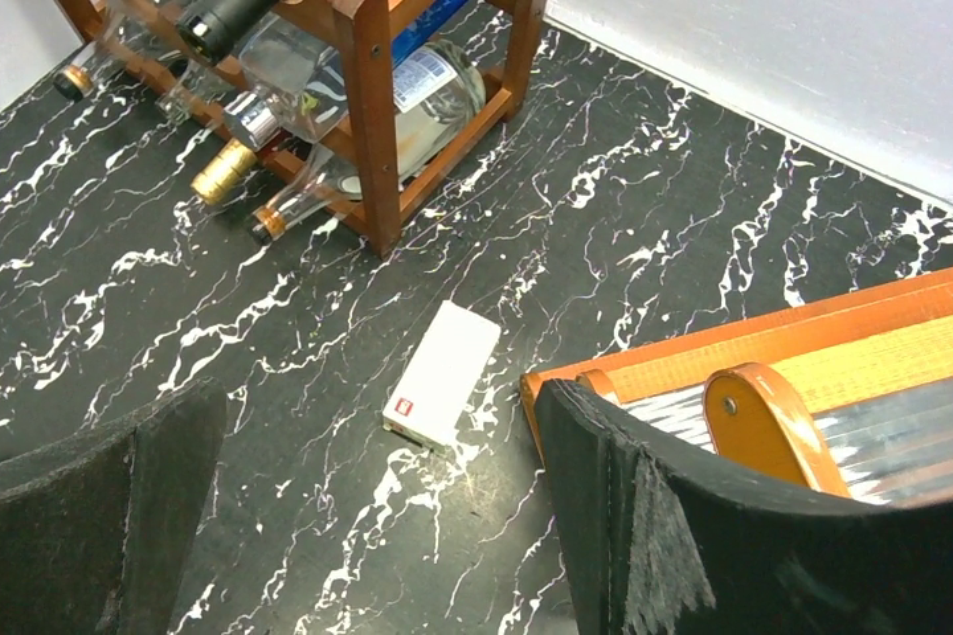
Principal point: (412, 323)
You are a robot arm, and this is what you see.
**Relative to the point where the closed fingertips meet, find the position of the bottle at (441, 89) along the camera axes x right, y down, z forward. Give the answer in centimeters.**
(3.4, -23.0, 37.0)

